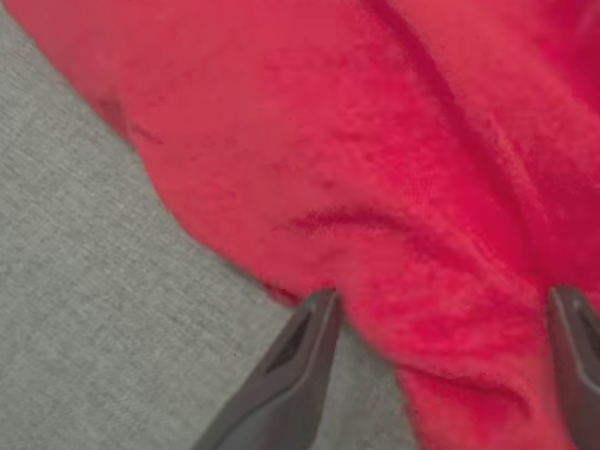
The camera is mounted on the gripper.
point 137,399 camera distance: 131 mm
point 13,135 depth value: 186 mm
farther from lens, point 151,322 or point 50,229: point 50,229
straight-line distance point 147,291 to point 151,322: 9 mm
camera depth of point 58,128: 182 mm
